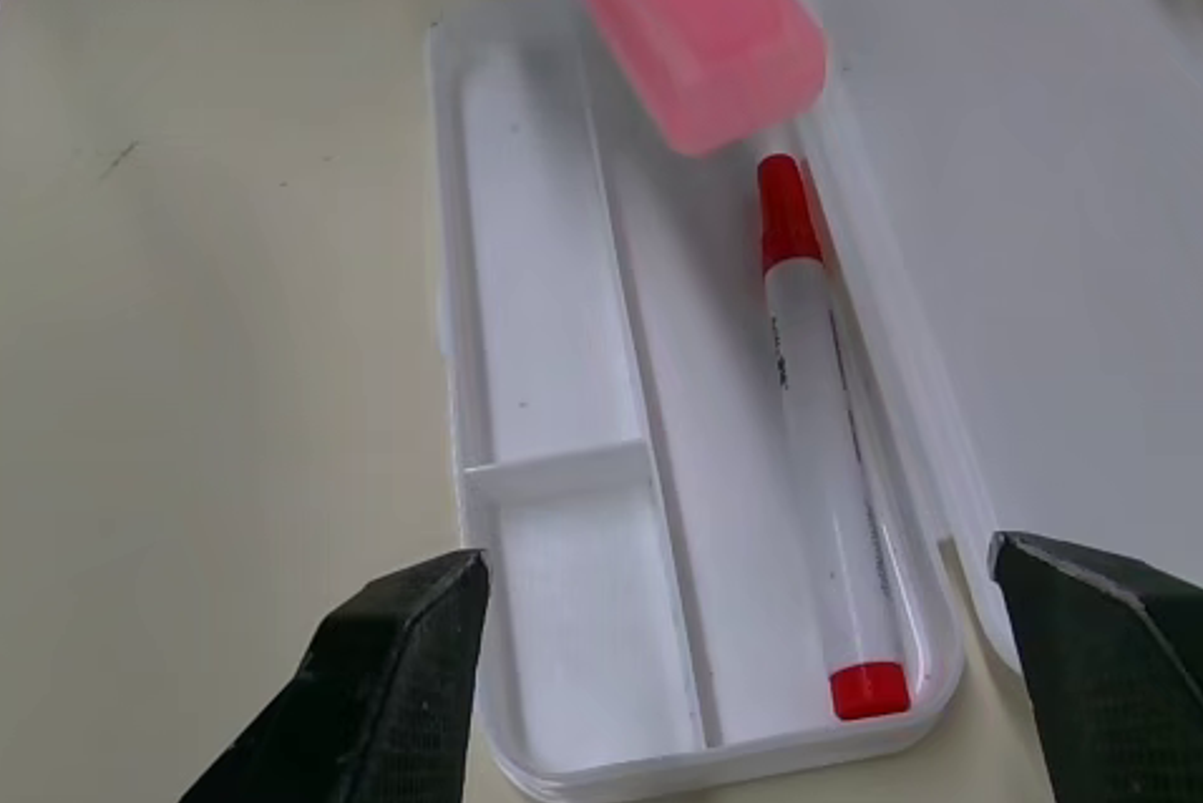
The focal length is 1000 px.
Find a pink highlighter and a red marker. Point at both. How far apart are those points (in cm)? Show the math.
Pink highlighter: at (708, 31), depth ≈ 14.4 cm
Red marker: at (844, 547), depth ≈ 19.2 cm
Difference in the image plane ≈ 8.4 cm
Depth difference = 19.2 - 14.4 = 4.8 cm
Total distance = sqrt(difference in the image plane^2 + depth difference^2) = sqrt(8.4^2 + 4.8^2) = 9.7 cm
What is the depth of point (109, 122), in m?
0.275
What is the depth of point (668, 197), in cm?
23.9
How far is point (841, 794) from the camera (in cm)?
18.2
